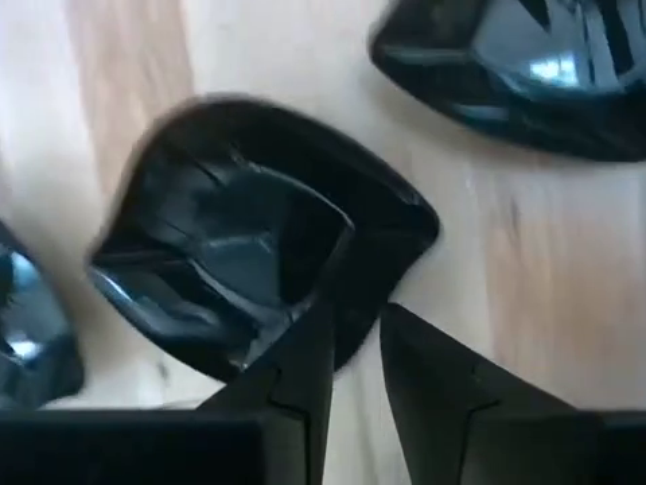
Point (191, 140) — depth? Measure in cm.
About 13.0 centimeters.

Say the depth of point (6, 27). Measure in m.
About 0.180 meters.

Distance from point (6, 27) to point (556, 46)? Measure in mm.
About 209 millimeters.

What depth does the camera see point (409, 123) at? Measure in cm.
About 14.2 centimeters.

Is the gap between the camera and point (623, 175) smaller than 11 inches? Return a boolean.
True

